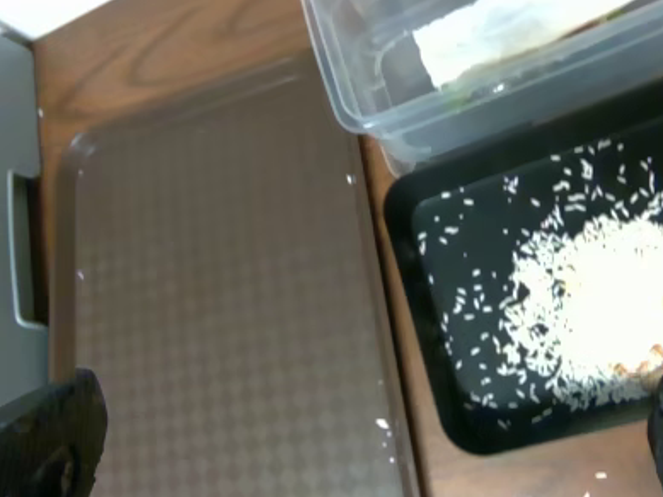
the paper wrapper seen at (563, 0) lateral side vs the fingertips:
right
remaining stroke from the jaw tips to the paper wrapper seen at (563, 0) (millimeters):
357
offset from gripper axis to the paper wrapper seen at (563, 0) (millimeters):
137 to the right, 50 up
